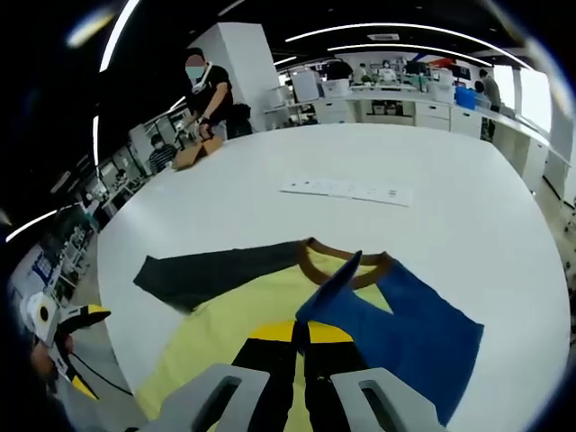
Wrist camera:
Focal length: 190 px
Which is more close to camera, the blue sleeve at (405, 315) or point (346, 146)?

The blue sleeve at (405, 315).

So how far away from us is the brown box at (193, 156) in this picture?

96.7 centimetres.

Say the depth of point (196, 197).

58.3 centimetres.

Compare the depth of point (413, 105) and point (452, 241); which is closer to the camera?

Point (452, 241).

